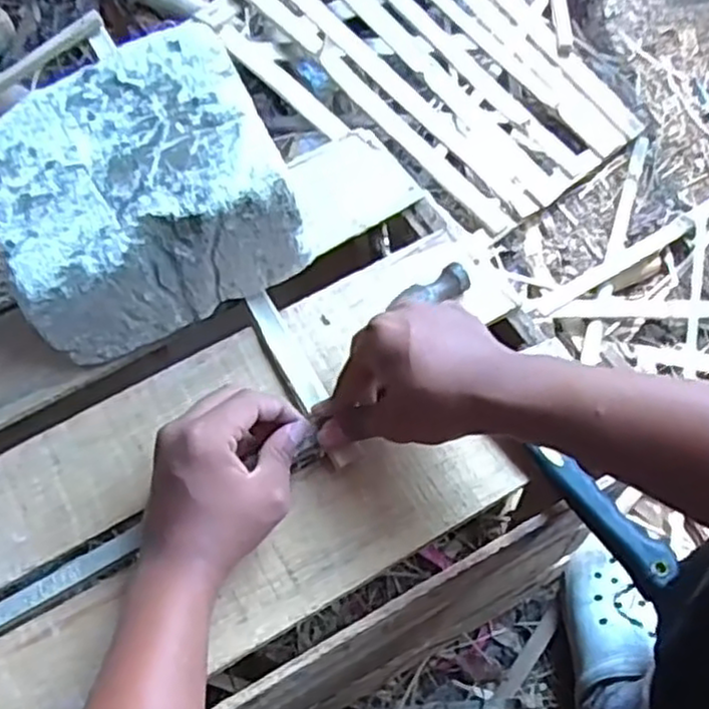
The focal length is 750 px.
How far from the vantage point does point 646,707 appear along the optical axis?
24.09 inches

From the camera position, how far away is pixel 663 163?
1.059 meters

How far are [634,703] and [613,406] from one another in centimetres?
40.5

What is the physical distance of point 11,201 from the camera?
20.49 inches

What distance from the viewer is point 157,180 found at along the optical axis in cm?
50.3

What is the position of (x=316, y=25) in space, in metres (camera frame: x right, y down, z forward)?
(-0.049, -0.422, 1.039)

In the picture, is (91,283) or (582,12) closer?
(91,283)

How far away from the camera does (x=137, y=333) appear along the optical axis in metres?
0.536

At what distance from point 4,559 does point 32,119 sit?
0.308 metres

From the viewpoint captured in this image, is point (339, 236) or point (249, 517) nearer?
point (249, 517)

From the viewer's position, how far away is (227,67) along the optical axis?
0.553 meters

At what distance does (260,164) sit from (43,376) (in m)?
0.226

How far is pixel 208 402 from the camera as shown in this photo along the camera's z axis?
18.24 inches

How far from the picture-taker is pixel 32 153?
1.777ft

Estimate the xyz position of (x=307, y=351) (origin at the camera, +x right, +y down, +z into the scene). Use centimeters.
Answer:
(-3.4, 0.0, 55.2)

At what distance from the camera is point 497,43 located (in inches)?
43.24

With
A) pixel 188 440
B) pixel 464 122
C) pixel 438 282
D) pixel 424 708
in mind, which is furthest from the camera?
pixel 464 122

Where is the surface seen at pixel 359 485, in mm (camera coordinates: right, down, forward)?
(4, 91, 503)

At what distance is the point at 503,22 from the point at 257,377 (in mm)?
792

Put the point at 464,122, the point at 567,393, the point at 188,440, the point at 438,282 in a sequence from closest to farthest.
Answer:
the point at 567,393, the point at 188,440, the point at 438,282, the point at 464,122

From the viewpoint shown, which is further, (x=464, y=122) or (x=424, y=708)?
(x=464, y=122)

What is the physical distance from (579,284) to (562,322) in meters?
0.055

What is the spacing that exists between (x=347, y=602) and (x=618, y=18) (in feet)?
3.087
